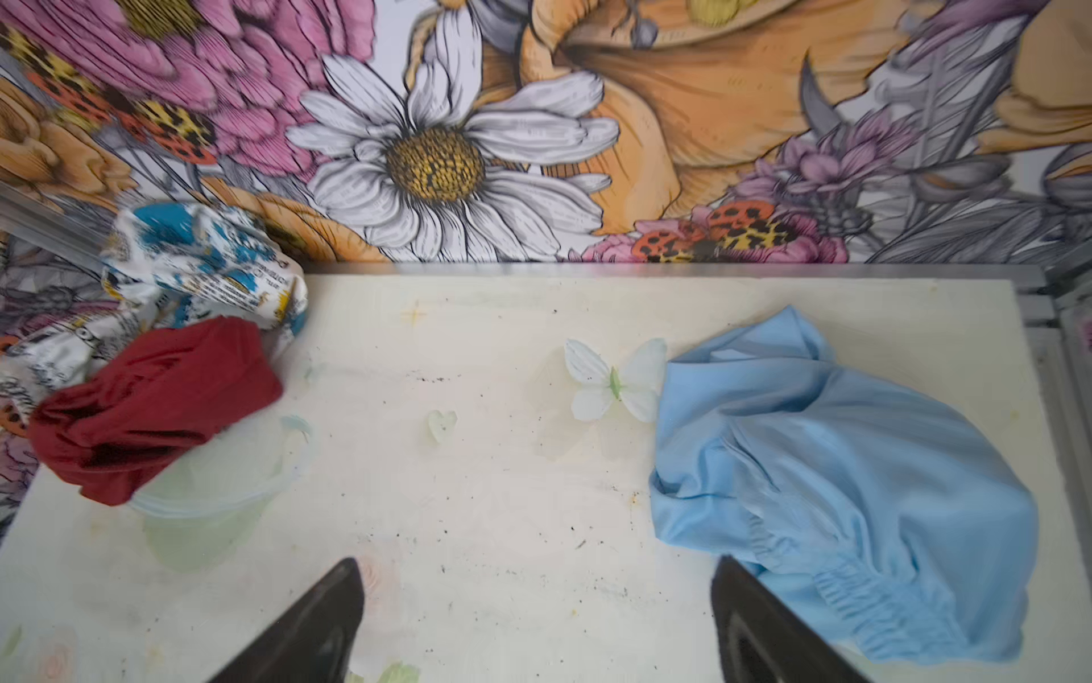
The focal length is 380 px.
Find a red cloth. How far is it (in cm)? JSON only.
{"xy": [187, 380], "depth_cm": 38.2}
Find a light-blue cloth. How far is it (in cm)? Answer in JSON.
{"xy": [824, 475], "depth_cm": 21.8}
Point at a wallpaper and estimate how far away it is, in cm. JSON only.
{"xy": [623, 131], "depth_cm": 29.2}
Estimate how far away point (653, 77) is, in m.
0.254
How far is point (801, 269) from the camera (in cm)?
39.2
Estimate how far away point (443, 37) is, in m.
0.252
